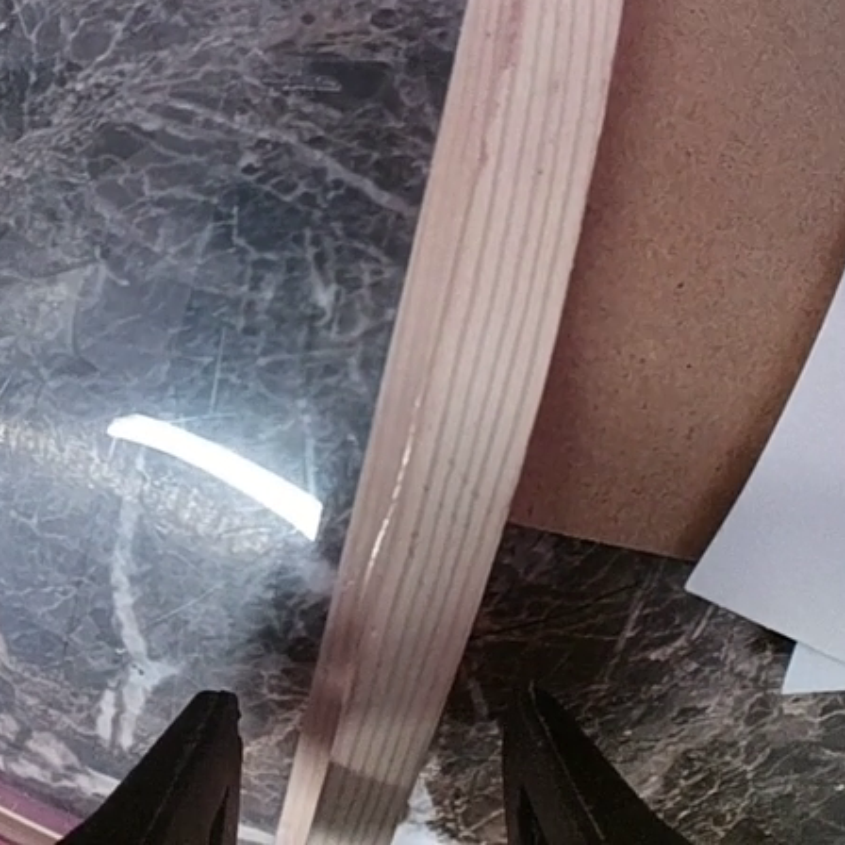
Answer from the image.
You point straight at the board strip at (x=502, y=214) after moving 16mm to the right and 74mm up.
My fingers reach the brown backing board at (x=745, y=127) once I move 58mm to the right, 89mm up and 30mm forward.
